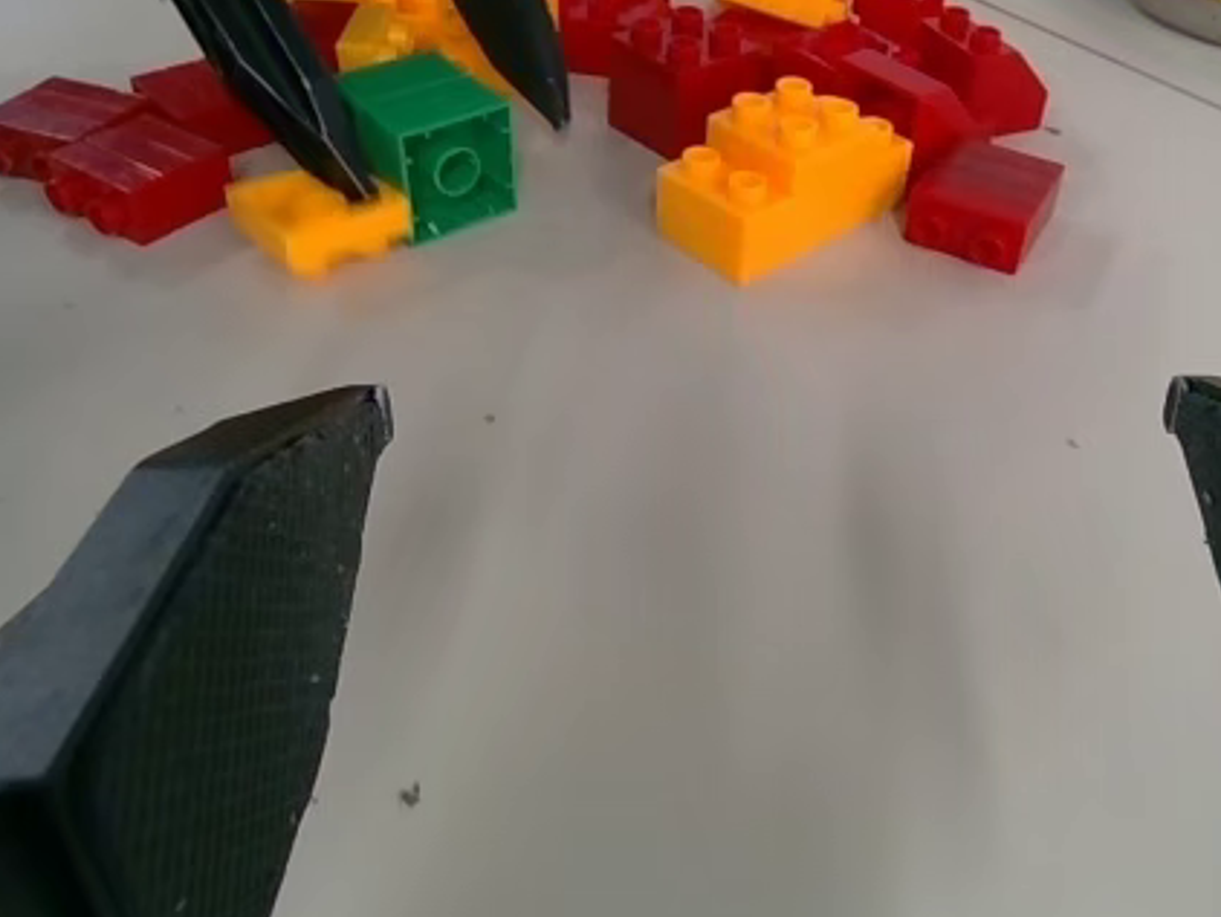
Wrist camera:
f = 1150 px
1. I'd like to know the width of the green block @ (432, 125). Use millimeters.
35 mm.
